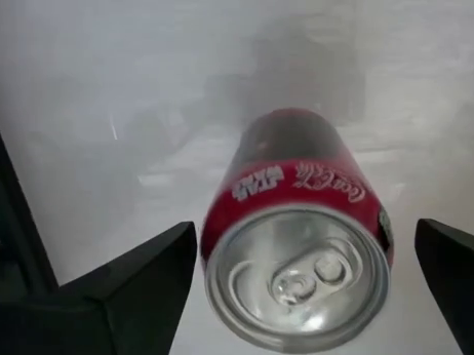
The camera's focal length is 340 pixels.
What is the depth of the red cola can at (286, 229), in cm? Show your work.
Actual size ≈ 5.8 cm
Edge pixels: (215, 198), (389, 275)
Size in the image = √((389 − 215)² + (275 − 198)²) = 190 px
Distance = focal length × actual size / size in the image = 340 × 5.8 / 190 = 10.4 cm
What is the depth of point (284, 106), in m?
0.202
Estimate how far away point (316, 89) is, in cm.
19.9
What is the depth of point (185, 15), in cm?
18.2
